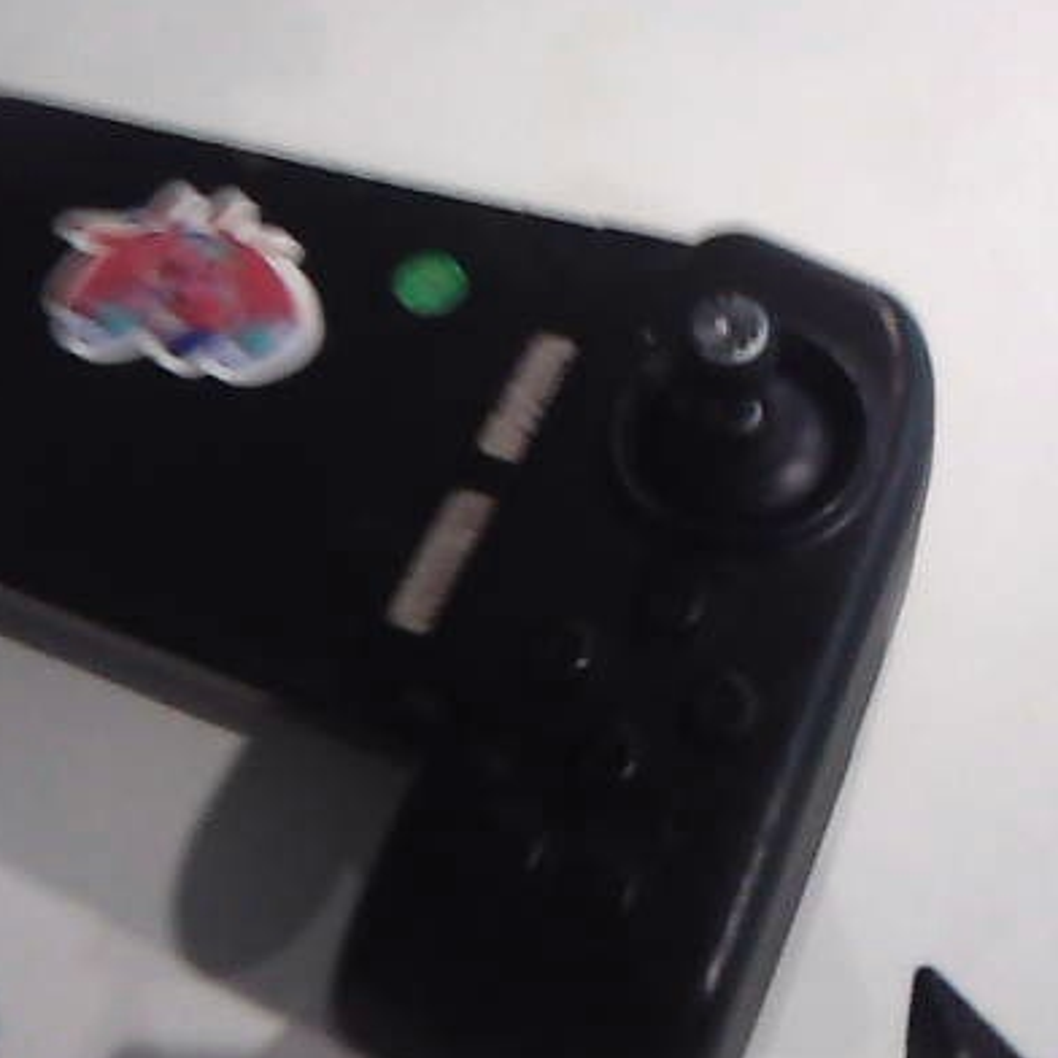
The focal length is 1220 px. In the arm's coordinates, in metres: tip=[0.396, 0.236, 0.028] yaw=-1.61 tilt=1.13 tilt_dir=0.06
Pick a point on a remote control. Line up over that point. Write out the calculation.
Remote control: pixel (546, 495)
Going straight down, the gripper lands at: (509, 1030)
Error right in the image ≈ 0.001 m
Error up in the image ≈ 0.062 m
Image right, in the arm's axes = (cos(yaw), sin(yaw)) = (cos(-1.61), sin(-1.61)) = (-0.039, -0.999)
Image up, in the arm's axes = (-sin(yaw), cos(yaw)) = (0.999, -0.039)
Move = error right × image right + error up × image up = 0.001 × (-0.039, -0.999) + 0.062 × (0.999, -0.039) = (0.062, -0.003) m
Target = tip + move = (0.396, 0.236) + (0.062, -0.003) = (0.458, 0.233) m
Length of the move = √(0.062² + (-0.003)²) = 0.062 m
Lined up already (within 0.02 m)? 0.062 ≥ 0.02, so no
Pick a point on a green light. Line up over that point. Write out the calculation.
Green light: pixel (430, 284)
Going straight down, the gripper lands at: (509, 1030)
Error right in the image ≈ -0.017 m
Error up in the image ≈ 0.100 m
Image right, in the arm's axes = (cos(yaw), sin(yaw)) = (cos(-1.61), sin(-1.61)) = (-0.039, -0.999)
Image up, in the arm's axes = (-sin(yaw), cos(yaw)) = (0.999, -0.039)
Move = error right × image right + error up × image up = -0.017 × (-0.039, -0.999) + 0.100 × (0.999, -0.039) = (0.101, 0.013) m
Target = tip + move = (0.396, 0.236) + (0.101, 0.013) = (0.497, 0.249) m
Length of the move = √(0.101² + 0.013²) = 0.102 m
Lined up already (within 0.02 m)? 0.102 ≥ 0.02, so no
